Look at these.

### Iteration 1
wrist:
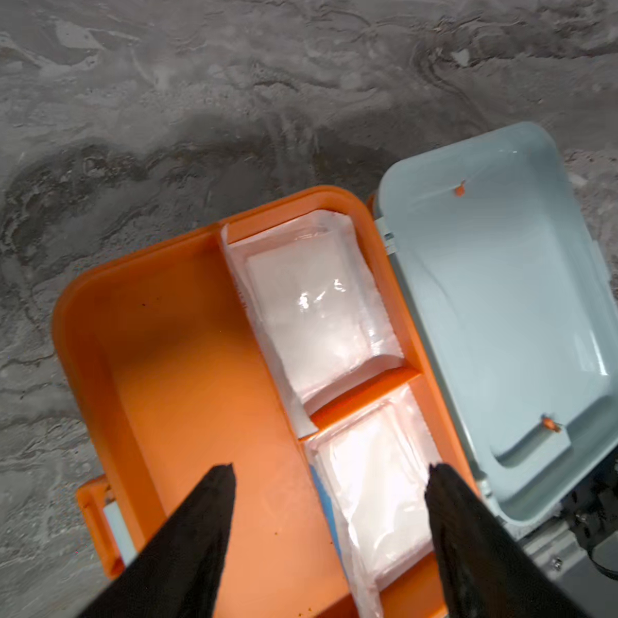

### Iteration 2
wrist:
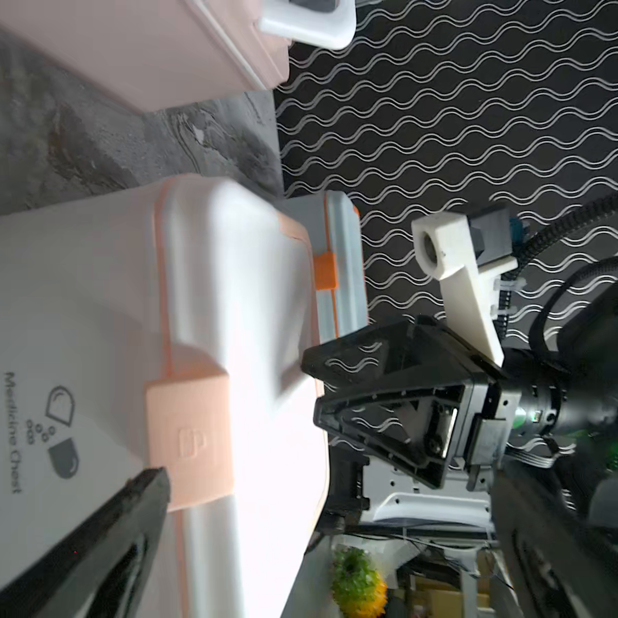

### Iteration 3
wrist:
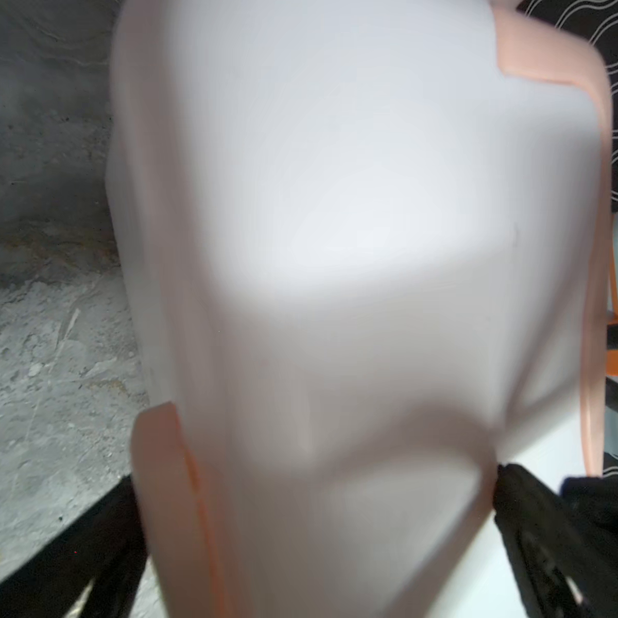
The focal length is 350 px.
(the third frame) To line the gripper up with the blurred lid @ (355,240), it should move 4 millimeters right and 69 millimeters up.
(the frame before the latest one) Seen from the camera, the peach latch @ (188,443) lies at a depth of 135 millimeters.
